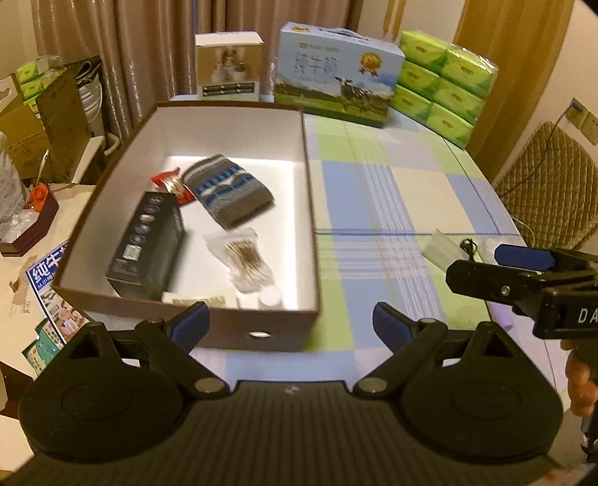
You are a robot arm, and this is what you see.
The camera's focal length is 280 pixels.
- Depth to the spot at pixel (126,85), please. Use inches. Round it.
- 46in
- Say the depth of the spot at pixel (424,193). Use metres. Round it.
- 0.49m
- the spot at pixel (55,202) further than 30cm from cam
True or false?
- true
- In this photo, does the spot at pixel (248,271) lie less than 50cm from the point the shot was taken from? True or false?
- true
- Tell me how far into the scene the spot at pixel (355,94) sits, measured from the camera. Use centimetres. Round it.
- 56cm
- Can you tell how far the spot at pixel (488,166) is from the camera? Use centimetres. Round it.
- 91cm
